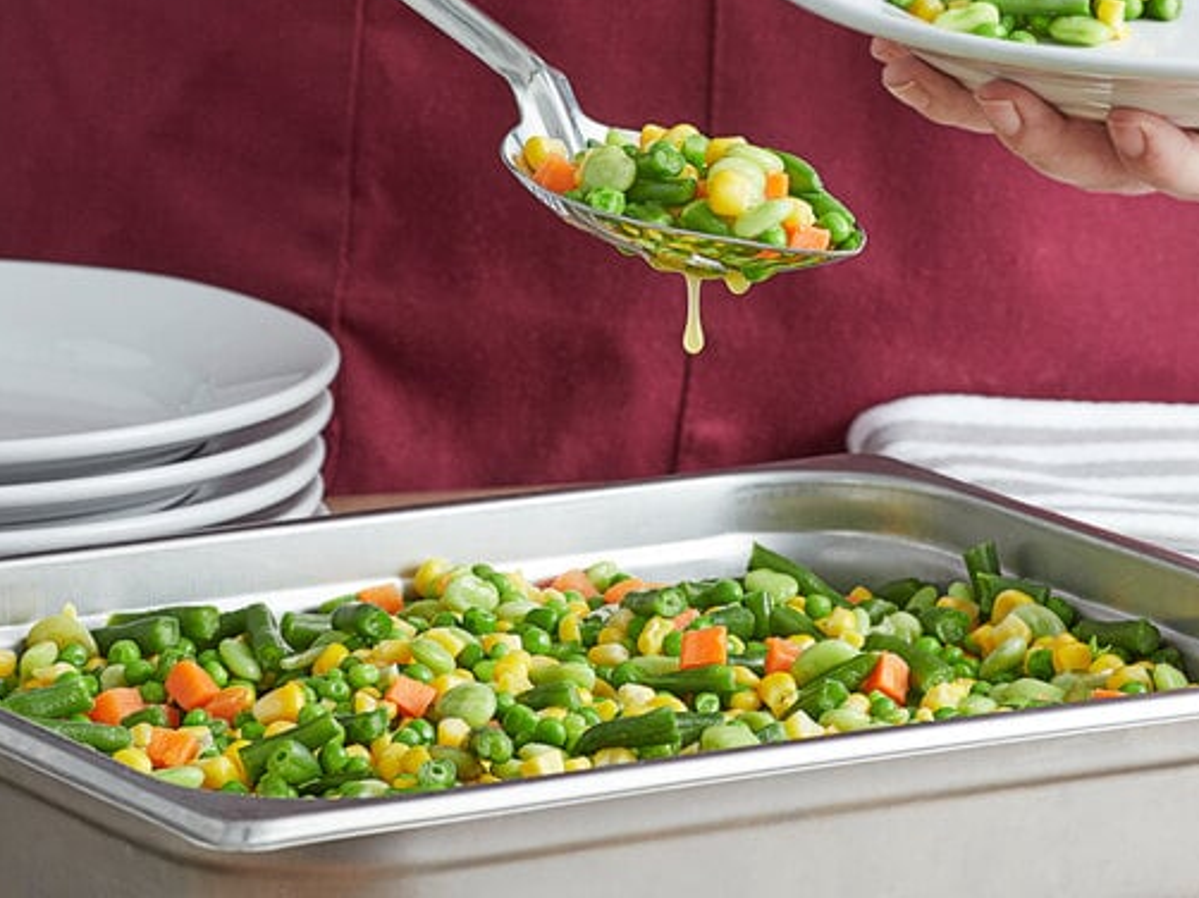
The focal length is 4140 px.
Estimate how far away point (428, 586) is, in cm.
124.1
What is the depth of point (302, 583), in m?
1.239
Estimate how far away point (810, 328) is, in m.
1.513
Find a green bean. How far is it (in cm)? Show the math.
Pixel: (646, 732)
Opposite edges: (576, 741), (720, 720)
Apparent size = √((720 - 576)² + (741 - 720)²) = 146 px
True size ≈ 3.9 cm
Depth = focal length · true size / apparent size = 4140 · 3.9 / 146 = 110.6 cm
